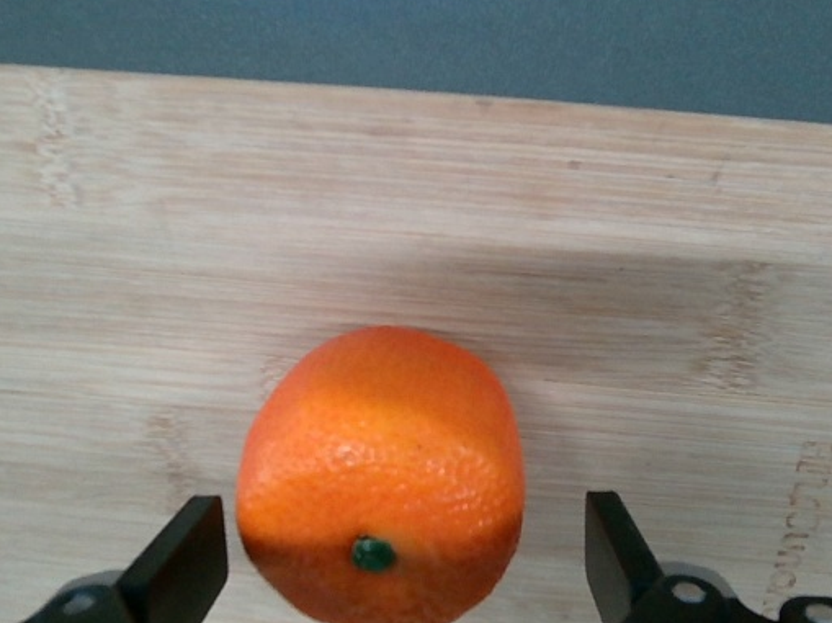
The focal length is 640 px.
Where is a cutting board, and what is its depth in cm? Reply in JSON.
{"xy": [706, 301], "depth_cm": 16.7}
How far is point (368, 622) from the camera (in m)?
0.14
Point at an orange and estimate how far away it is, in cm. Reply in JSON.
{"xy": [383, 489], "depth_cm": 12.5}
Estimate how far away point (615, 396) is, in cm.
17.6
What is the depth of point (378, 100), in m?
0.16
